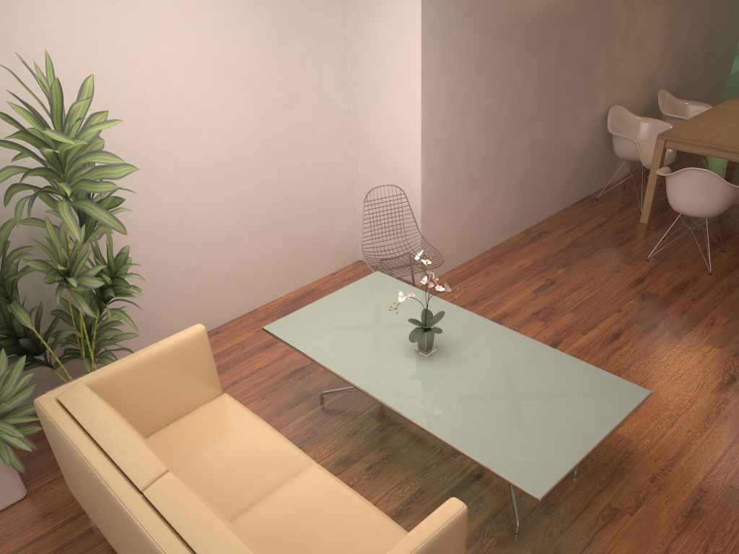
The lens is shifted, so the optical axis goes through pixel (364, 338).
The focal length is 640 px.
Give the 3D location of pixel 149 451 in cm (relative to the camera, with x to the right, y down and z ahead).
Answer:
(-83, 43, 245)

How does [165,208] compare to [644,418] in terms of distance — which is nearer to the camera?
[644,418]

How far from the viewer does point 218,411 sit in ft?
10.8

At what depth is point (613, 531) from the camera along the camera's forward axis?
3048 millimetres

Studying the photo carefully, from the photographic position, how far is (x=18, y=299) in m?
3.21

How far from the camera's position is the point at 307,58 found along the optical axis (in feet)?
14.5

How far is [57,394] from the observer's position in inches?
112

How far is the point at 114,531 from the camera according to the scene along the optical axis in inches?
103

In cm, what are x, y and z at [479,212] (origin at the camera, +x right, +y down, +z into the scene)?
(96, -105, 531)

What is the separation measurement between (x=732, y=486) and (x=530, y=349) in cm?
123

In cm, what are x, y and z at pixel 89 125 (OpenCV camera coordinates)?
(-129, -100, 298)

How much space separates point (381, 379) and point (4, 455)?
1898mm

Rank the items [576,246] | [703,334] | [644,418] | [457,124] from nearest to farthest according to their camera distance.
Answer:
[644,418] < [703,334] < [457,124] < [576,246]

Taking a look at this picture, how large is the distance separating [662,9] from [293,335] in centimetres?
524

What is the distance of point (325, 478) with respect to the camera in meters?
2.86

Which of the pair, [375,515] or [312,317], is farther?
[312,317]

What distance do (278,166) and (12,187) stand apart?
6.52ft

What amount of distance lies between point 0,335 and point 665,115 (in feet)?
20.6

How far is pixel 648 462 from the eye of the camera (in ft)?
11.2

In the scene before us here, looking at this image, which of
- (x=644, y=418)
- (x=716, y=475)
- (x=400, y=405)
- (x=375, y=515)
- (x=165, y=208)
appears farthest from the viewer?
(x=165, y=208)

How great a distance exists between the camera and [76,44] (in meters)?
3.39

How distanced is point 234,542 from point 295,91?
3376 mm
